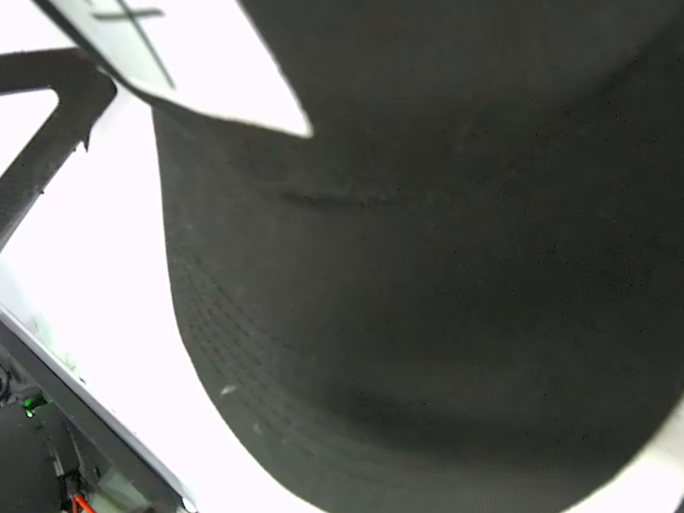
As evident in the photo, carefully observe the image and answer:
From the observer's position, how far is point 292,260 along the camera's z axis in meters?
0.14

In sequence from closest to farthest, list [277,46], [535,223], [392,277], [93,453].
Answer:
[277,46]
[535,223]
[392,277]
[93,453]

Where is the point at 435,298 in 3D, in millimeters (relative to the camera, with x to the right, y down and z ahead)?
(21, 8, 117)

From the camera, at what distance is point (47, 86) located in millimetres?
172

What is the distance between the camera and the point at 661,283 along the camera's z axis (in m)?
0.09

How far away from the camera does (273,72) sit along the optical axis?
0.264 ft

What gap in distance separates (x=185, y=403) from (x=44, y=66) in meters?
0.12

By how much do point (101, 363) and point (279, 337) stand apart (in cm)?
16.1

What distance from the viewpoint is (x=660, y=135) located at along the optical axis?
8.1cm

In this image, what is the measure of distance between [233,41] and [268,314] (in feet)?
0.28

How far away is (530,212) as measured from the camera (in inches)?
3.84

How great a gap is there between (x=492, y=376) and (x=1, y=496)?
26.5cm

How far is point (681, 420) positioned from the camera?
0.317 ft

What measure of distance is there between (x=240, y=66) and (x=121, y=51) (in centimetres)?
2.0

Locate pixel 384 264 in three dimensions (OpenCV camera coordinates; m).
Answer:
(0.011, 0.001, 0.122)

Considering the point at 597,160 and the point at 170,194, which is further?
the point at 170,194

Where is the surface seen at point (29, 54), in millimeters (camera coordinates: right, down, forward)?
(-91, -57, 170)

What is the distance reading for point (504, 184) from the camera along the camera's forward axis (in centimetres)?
9.9

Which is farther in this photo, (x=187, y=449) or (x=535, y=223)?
(x=187, y=449)

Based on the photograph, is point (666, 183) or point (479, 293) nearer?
point (666, 183)

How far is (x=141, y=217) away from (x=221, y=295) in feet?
0.24

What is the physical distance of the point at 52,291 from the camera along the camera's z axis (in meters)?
0.30

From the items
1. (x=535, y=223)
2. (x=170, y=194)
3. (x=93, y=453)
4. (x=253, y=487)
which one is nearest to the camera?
(x=535, y=223)
